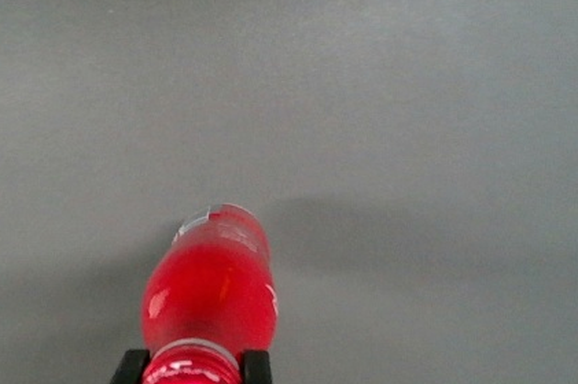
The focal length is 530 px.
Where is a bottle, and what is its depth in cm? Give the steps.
Pixel: (210, 296)
Edges: (142, 336), (268, 344)
Apparent size = sqrt((268 - 142)^2 + (344 - 336)^2) = 126 px
Actual size: about 3.9 cm
Depth = focal length * actual size / apparent size = 530 * 3.9 / 126 = 16.4 cm
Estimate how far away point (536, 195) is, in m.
0.36
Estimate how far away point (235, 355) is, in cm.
14.1
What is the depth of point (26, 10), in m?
0.35
